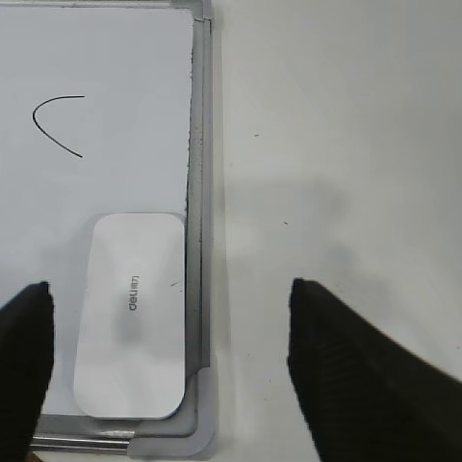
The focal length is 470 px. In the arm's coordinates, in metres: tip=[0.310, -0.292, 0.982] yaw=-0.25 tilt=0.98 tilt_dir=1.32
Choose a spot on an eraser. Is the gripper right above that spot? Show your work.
Eraser: at (134, 312)
Going straight down, the gripper lands at: (164, 410)
Error right in the picture ≈ -0.017 m
Error up in the picture ≈ 0.054 m
Picture right, in the arm's axes = (cos(yaw), sin(yaw)) = (cos(-0.25), sin(-0.25)) = (0.969, -0.247)
Picture up, in the arm's axes = (-sin(yaw), cos(yaw)) = (0.247, 0.969)
Move = error right × picture right + error up × picture up = -0.017 × (0.969, -0.247) + 0.054 × (0.247, 0.969) = (-0.003, 0.057) m
Target = tip + move = (0.310, -0.292) + (-0.003, 0.057) = (0.307, -0.235) m
Length of the move = √((-0.003)² + 0.057²) = 0.057 m
Lined up (within 0.02 m)? 0.057 ≥ 0.02, so no
